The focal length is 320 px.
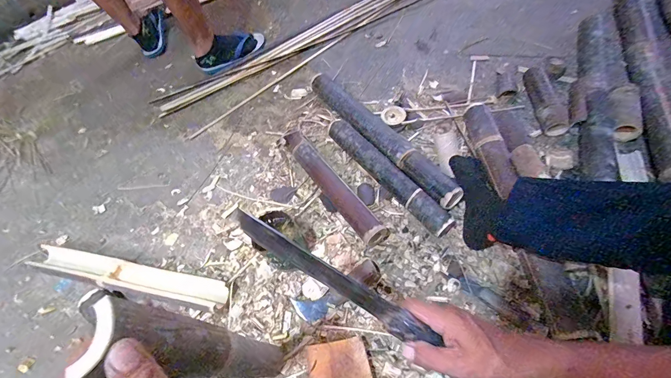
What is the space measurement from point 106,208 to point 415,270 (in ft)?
2.749

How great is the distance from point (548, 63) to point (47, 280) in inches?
58.54

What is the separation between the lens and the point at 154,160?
3.130ft

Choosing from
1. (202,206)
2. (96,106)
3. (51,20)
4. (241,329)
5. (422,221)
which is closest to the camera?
(241,329)

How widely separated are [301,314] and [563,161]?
749 millimetres

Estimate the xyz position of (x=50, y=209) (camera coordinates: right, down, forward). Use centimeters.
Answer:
(-80.1, 5.7, 90.2)

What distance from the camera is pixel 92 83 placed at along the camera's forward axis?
1.180 meters

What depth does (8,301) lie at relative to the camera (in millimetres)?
762

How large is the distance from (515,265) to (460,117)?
1.388 feet

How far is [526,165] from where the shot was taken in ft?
2.470

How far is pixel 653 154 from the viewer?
2.482 ft

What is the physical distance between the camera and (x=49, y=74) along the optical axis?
4.009 ft

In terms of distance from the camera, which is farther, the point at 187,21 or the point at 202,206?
the point at 187,21

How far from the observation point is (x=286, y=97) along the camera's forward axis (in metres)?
1.074

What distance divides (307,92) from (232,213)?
1.605 ft

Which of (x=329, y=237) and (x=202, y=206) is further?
(x=202, y=206)

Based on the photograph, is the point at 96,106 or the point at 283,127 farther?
the point at 96,106

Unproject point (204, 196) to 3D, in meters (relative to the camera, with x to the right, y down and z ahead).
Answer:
(-0.359, 0.021, 0.879)

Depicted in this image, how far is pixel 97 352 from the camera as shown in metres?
0.207

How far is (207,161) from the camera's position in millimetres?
944

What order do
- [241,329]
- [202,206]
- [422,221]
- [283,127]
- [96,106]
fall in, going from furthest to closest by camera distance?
[96,106] → [283,127] → [202,206] → [422,221] → [241,329]

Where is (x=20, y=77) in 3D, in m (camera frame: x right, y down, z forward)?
(-1.200, -0.426, 1.220)

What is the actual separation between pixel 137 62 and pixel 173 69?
6.30 inches
